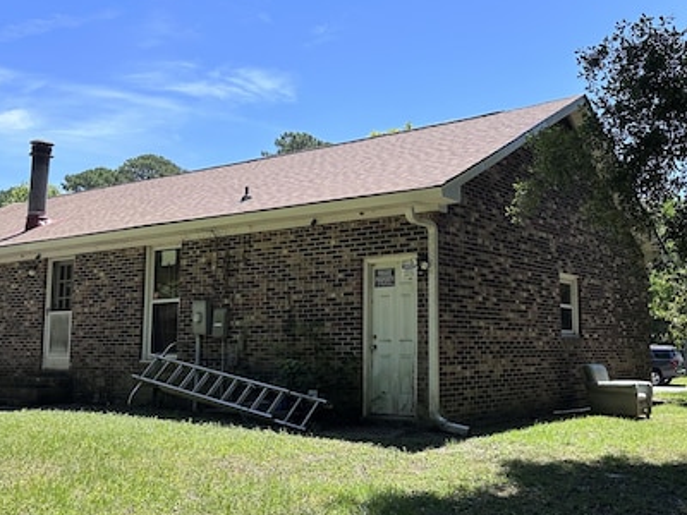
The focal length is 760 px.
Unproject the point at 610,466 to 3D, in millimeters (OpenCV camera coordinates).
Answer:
(2849, 2231, 7828)

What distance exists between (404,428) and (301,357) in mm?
2050

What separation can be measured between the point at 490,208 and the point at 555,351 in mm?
3189

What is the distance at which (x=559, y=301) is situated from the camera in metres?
13.2

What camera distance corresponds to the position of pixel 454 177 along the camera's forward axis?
9.87m

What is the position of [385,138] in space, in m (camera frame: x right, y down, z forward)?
(0.90, -2.51, 15.84)

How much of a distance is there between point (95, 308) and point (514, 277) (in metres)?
7.84

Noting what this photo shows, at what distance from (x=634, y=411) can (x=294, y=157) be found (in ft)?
29.7

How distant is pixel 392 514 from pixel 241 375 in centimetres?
674

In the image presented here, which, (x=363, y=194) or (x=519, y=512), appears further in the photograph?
(x=363, y=194)

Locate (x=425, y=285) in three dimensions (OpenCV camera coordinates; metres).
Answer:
(1.11, 0.38, 10.15)

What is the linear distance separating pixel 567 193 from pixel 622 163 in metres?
5.81

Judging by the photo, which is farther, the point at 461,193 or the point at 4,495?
the point at 461,193

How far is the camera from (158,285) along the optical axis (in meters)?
13.8

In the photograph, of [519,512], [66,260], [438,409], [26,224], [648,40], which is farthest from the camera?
[26,224]

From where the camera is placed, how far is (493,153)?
35.8 feet

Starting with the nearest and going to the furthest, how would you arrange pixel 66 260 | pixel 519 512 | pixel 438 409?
pixel 519 512 < pixel 438 409 < pixel 66 260

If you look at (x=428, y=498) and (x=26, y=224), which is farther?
(x=26, y=224)

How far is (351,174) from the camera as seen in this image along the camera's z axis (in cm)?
1268

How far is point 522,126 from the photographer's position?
12624 mm

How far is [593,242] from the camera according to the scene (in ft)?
48.2

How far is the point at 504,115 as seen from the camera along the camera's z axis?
47.0ft

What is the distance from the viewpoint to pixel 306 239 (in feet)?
37.7
